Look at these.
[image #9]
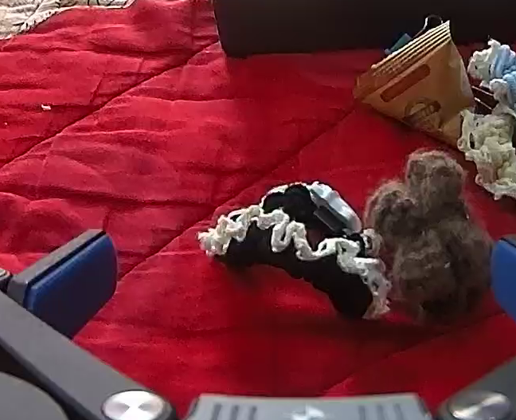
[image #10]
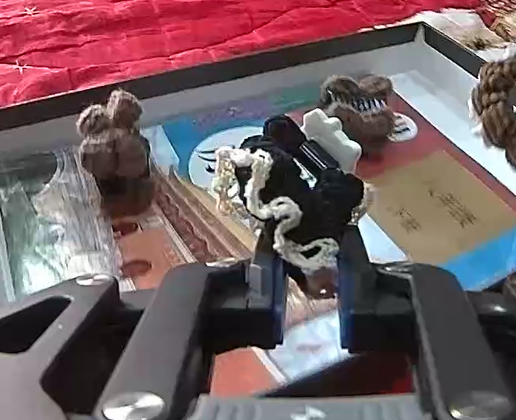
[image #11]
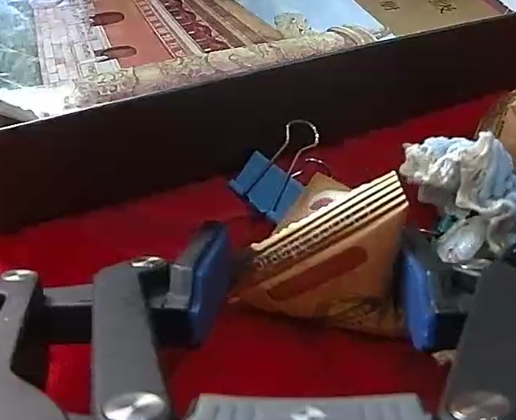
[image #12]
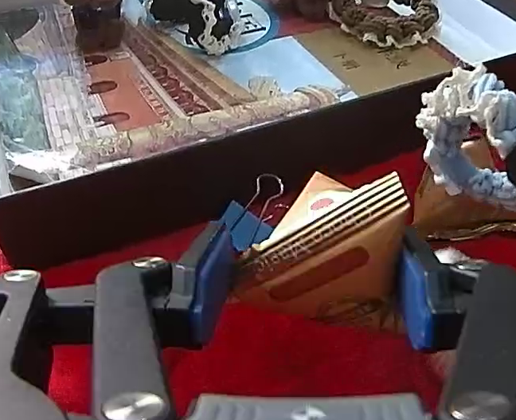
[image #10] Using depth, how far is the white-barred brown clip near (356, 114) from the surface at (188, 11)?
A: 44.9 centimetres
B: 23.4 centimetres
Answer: B
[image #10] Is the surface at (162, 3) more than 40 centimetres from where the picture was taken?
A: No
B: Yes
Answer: B
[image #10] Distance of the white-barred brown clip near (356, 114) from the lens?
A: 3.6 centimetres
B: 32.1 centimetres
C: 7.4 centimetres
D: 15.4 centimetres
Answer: B
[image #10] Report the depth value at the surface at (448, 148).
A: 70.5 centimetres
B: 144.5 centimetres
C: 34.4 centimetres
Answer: C
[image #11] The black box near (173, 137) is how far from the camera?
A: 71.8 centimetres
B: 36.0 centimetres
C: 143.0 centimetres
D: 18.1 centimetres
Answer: D
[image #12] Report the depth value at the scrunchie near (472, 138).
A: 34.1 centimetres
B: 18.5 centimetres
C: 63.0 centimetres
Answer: B
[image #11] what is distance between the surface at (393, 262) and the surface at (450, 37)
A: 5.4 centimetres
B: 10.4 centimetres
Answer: B
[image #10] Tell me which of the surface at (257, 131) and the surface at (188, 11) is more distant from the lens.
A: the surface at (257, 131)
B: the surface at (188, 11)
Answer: B
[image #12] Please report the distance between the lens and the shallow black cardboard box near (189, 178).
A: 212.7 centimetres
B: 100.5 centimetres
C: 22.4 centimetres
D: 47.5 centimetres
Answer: C
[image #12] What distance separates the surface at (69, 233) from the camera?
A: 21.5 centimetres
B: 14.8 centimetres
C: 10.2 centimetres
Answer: A
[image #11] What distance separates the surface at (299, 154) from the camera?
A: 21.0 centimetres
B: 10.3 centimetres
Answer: A
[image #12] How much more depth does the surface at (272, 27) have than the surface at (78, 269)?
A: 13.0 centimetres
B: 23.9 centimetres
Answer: A
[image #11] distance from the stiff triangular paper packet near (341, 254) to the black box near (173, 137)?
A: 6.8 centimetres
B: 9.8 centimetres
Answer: A
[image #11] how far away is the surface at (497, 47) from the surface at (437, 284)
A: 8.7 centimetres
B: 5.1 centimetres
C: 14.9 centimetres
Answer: C
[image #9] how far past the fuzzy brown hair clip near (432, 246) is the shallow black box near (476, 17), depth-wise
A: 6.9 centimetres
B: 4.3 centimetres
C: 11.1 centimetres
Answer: C
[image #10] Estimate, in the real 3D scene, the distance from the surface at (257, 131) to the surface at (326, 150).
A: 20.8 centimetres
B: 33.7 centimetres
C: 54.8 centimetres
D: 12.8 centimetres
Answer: A
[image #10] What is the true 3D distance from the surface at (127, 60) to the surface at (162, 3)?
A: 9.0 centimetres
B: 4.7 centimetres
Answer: A
